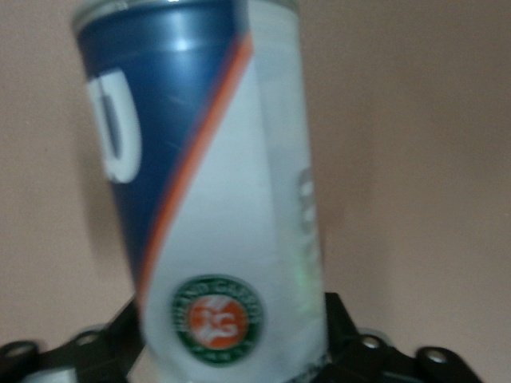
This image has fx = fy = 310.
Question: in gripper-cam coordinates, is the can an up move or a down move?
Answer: It's up.

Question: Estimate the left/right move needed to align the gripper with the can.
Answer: Just about 0.005 m left.

